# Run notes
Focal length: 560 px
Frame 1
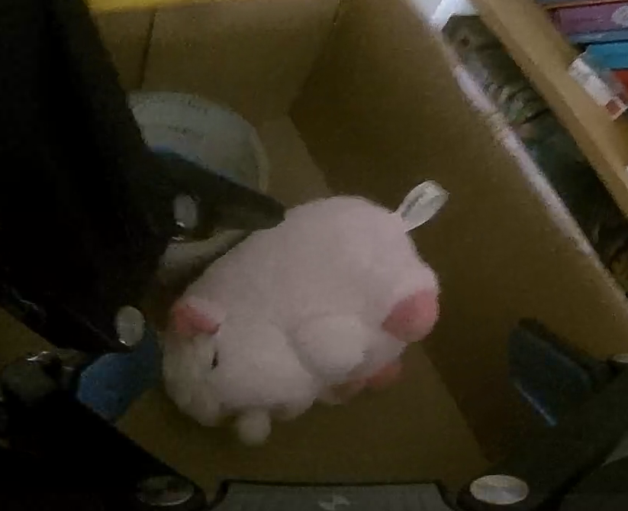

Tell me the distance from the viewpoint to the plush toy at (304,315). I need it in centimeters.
About 19.5 cm from the camera.
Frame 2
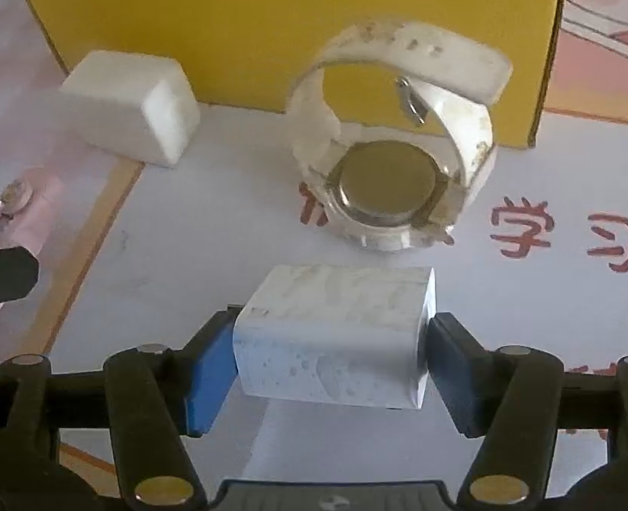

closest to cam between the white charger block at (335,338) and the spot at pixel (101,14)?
The white charger block at (335,338) is the nearer one.
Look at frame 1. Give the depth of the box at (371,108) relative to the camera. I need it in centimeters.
That's 25.0 cm.
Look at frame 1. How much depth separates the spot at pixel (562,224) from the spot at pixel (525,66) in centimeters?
Roughly 20.2 cm farther from the camera.
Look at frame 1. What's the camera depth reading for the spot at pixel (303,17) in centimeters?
The camera is 24.4 cm from the spot at pixel (303,17).
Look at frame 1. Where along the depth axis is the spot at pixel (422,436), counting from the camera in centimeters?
About 25.1 cm.
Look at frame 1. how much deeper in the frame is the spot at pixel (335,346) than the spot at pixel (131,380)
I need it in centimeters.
by 8.4 cm
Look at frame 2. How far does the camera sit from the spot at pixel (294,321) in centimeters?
14.1 cm, roughly.
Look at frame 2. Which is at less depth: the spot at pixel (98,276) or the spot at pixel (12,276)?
It's the spot at pixel (12,276).
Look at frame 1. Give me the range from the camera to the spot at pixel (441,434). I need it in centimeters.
I'd say 25.3 cm.
